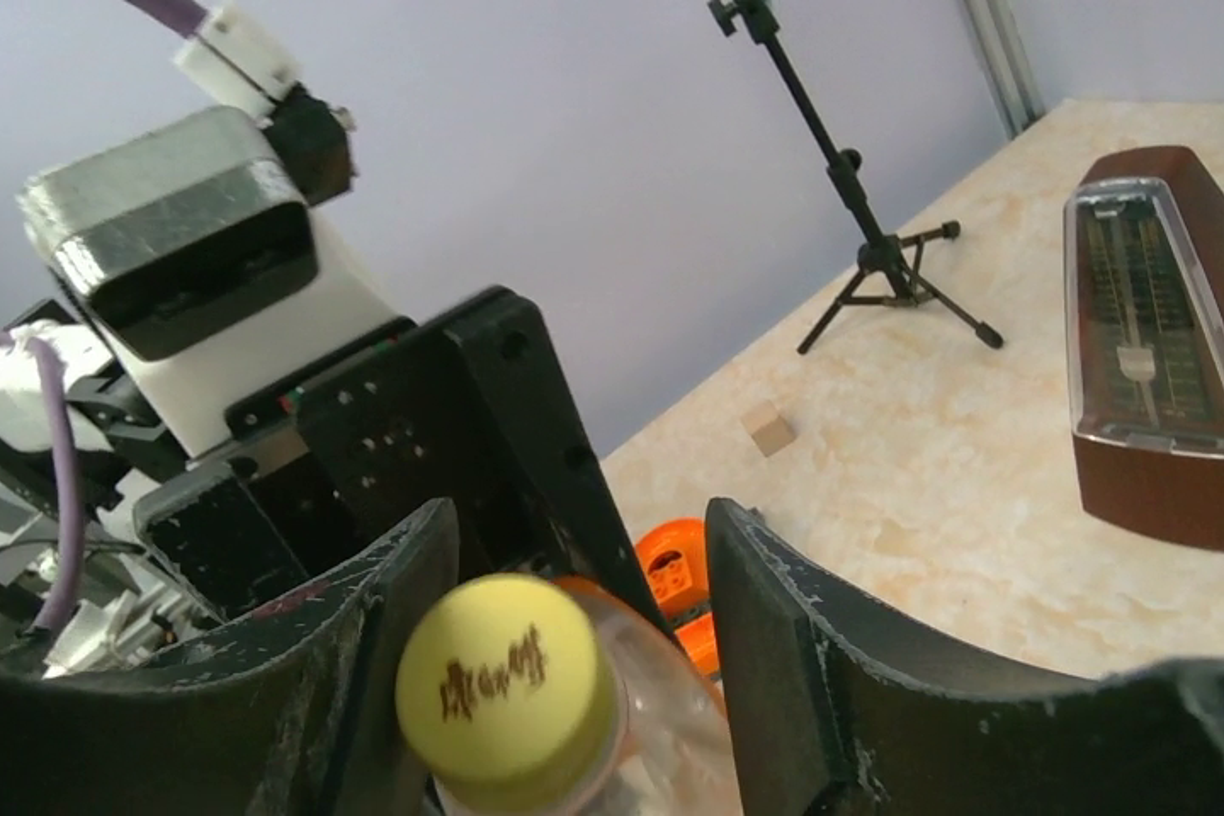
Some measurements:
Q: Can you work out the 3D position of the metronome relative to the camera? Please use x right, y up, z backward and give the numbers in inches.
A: (10.5, 1.0, -12.8)
